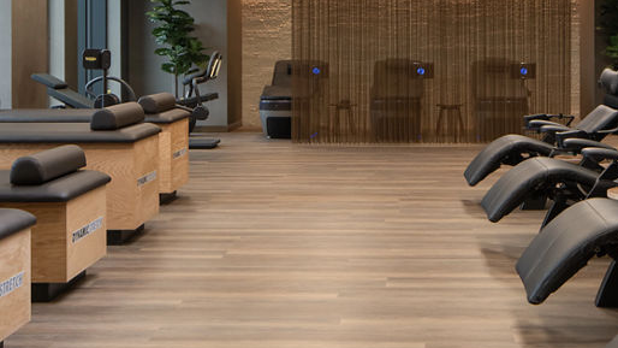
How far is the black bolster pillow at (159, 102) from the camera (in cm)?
618.8
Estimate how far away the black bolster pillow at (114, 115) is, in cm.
471.5
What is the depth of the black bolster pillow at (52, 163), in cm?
356.7
